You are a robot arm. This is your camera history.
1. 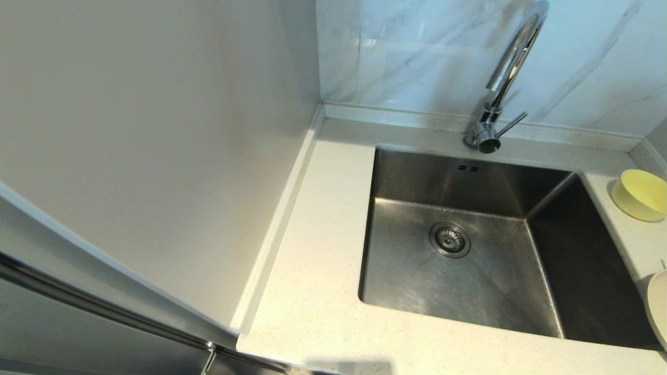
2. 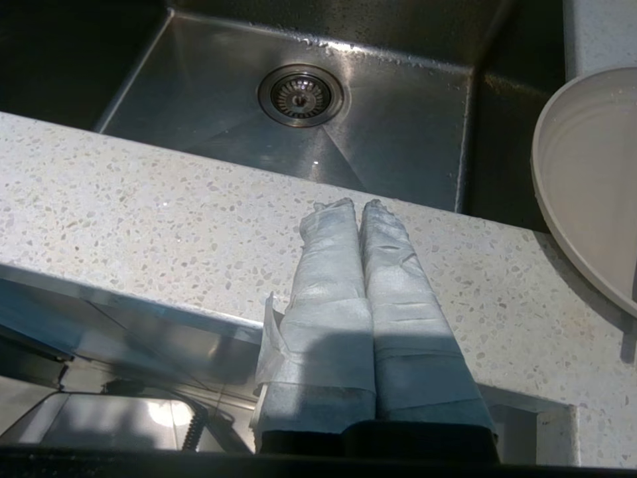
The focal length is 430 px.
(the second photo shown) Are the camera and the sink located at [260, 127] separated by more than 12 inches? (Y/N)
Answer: Y
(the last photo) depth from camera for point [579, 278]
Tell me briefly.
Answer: Point [579, 278] sits about 10.4 inches away.
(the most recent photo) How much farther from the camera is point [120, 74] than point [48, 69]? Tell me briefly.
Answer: Looks like 4.8 inches.
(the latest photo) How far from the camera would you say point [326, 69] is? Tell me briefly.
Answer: It's 24.8 inches away.
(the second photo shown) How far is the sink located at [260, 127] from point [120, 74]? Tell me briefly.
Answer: I'd say 8.4 inches.
